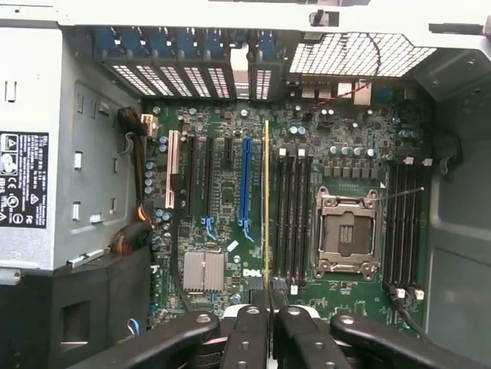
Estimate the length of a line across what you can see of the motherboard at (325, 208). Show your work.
True size ≈ 30.5 cm
Endpoints: (154, 206), (427, 210)
Apparent size = sqrt((427 - 154)^2 + (210 - 206)^2) = 273 px
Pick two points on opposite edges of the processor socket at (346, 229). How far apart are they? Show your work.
True size ≈ 8.2 cm
Endpoints: (344, 271), (348, 197)
Apparent size = sqrt((348 - 344)^2 + (271 - 197)^2) = 74 px
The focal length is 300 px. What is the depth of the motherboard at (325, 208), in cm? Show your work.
Distance = focal length * true size / apparent size = 300 * 30.5 / 273 = 33.5 cm
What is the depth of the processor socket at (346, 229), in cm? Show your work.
Distance = focal length * true size / apparent size = 300 * 8.2 / 74 = 33.2 cm
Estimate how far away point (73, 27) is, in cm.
20.9
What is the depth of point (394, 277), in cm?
33.1
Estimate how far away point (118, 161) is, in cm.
29.4
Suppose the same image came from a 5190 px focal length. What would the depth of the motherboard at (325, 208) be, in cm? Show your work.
Distance = focal length * true size / apparent size = 5190 * 30.5 / 273 = 579.8 cm
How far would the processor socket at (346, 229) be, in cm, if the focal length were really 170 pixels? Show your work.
Distance = focal length * true size / apparent size = 170 * 8.2 / 74 = 18.8 cm
